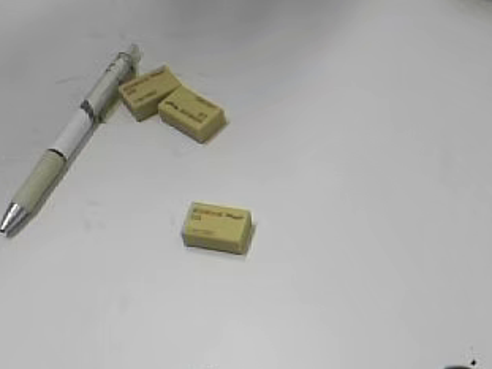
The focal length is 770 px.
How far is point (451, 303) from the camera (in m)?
0.362
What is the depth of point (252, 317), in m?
0.360
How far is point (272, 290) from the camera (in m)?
0.367
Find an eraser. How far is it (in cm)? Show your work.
Position in the image: (215, 228)
Edges: (185, 223), (251, 233)
Size in the image = √((251 - 185)² + (233 - 223)²) = 67 px
True size ≈ 3.2 cm
Distance from the camera = focal length × true size / size in the image = 770 × 3.2 / 67 = 36.8 cm
